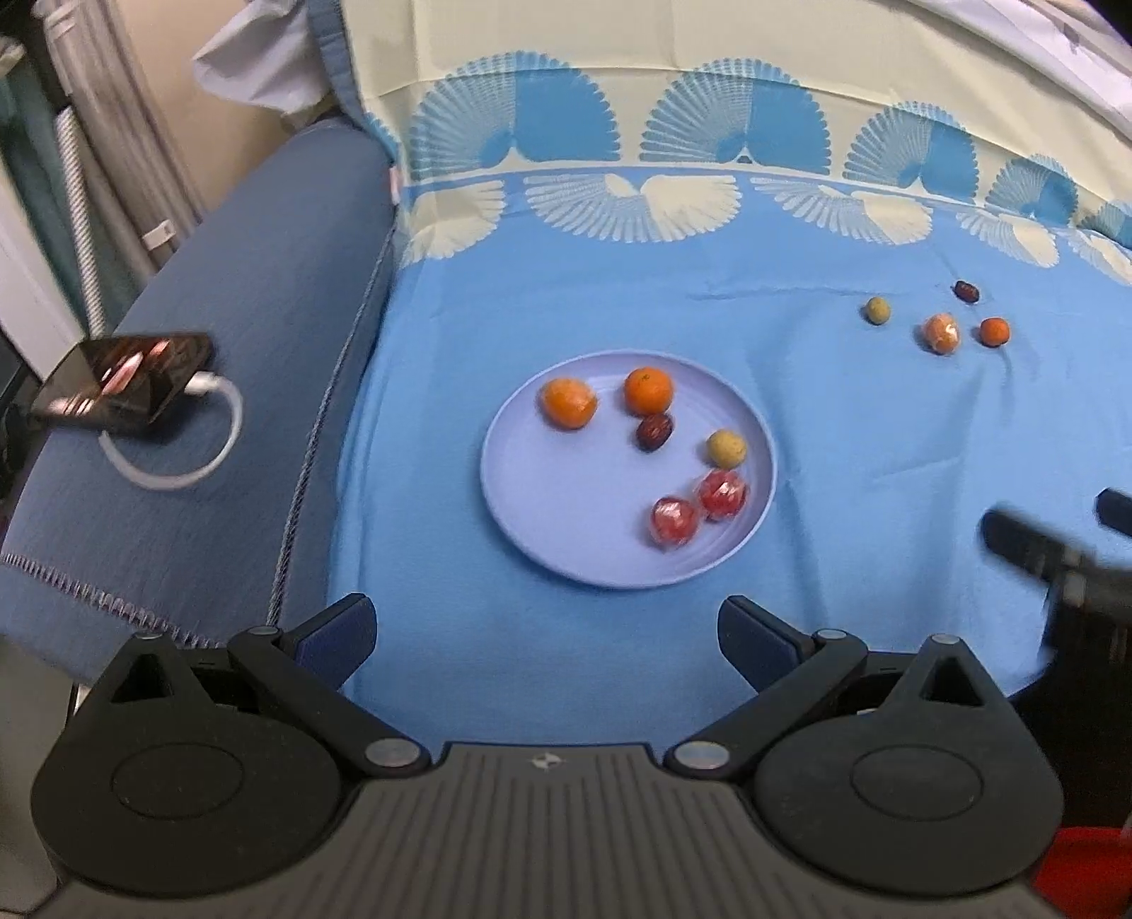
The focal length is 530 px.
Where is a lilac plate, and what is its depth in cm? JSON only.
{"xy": [572, 499], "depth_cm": 35.3}
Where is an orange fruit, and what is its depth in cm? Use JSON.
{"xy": [650, 387], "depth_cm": 37.6}
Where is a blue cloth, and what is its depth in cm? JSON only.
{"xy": [898, 442], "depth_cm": 34.9}
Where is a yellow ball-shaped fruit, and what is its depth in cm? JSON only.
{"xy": [725, 445], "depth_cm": 34.5}
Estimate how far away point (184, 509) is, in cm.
22.8
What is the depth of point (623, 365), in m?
0.41
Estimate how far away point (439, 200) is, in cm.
59.3
